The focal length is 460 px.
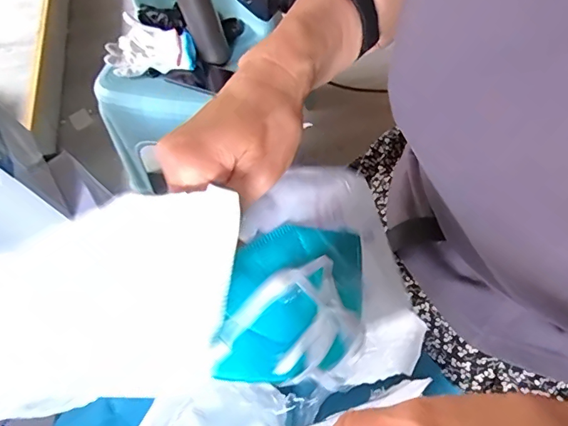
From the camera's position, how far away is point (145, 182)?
3.686 ft

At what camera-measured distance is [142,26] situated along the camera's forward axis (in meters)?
0.946

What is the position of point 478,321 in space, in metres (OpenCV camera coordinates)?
(0.150, 0.083, 0.334)

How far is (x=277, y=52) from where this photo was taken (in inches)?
11.88

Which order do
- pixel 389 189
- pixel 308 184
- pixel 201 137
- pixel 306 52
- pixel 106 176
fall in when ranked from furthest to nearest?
pixel 106 176, pixel 389 189, pixel 308 184, pixel 306 52, pixel 201 137

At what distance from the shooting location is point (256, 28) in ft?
3.355

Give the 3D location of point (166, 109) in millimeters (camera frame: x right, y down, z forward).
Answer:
(-212, -195, 923)

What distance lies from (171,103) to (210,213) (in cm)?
69.8

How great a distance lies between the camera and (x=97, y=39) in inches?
62.38

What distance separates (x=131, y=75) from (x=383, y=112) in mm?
542

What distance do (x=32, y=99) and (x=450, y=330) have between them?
1.187 metres

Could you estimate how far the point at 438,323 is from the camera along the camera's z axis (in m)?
0.365

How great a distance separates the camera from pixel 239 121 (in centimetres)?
27.3

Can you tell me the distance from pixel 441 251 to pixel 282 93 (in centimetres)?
17.8

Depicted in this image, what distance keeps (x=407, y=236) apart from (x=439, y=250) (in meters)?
0.029

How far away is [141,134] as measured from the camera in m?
1.014

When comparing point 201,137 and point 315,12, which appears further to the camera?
point 315,12

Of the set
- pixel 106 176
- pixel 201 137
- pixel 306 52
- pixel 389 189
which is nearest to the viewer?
pixel 201 137

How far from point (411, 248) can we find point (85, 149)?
1.150 m

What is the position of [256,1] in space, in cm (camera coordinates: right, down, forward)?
(-1.7, -15.9, 36.0)

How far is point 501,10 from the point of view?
7.42 inches

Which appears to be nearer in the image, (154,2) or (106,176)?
(154,2)
